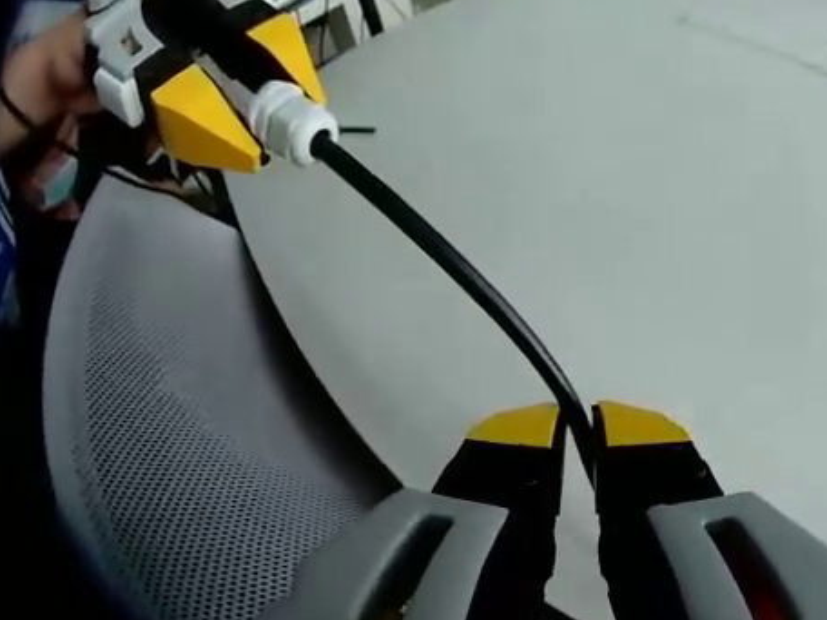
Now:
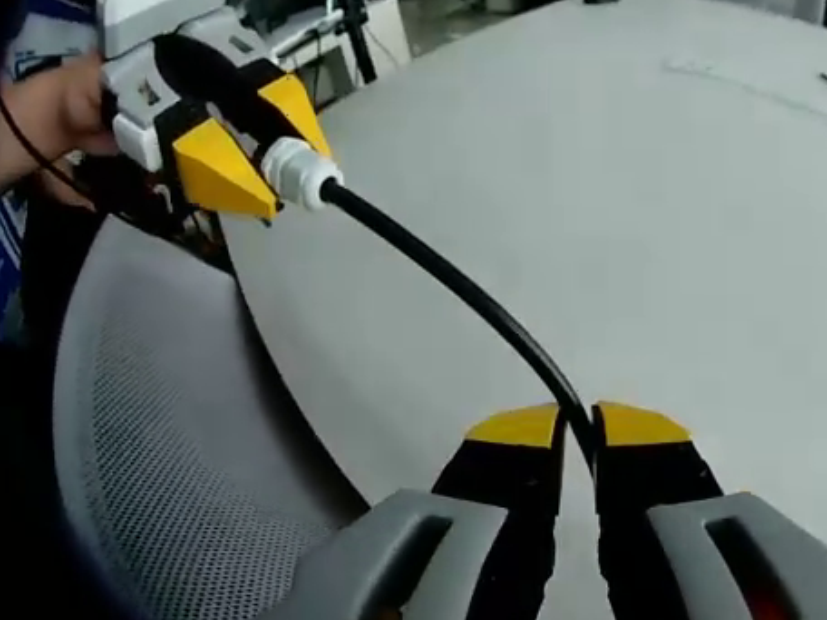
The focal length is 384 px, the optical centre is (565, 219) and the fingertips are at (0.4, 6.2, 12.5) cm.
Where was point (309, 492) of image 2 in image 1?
[321, 455]
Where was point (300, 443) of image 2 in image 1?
[311, 398]
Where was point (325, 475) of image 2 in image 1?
[338, 436]
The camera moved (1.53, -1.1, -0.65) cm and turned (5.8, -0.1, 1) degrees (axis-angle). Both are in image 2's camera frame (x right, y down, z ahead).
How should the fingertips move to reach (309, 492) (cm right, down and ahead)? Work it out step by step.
Same point in image 1: (321, 455)
Lens distortion: too large to triangulate
Depth by eye ≈ 14.8 cm
Right of the camera ≈ -15.5 cm
Down from the camera ≈ 16.5 cm
Offset = (right, down, depth) - fingertips = (-15.5, 16.5, 14.8) - (0.4, 6.2, 12.5) = (-15.9, 10.3, 2.3) cm
Between the fingers? no
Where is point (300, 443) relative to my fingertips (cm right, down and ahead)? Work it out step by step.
Same point in image 1: (311, 398)
Lens distortion: too large to triangulate
Depth by eye ≈ 17.7 cm
Right of the camera ≈ -17.6 cm
Down from the camera ≈ 14.9 cm
Offset = (right, down, depth) - fingertips = (-17.6, 14.9, 17.7) - (0.4, 6.2, 12.5) = (-18.0, 8.7, 5.2) cm
Between the fingers? no
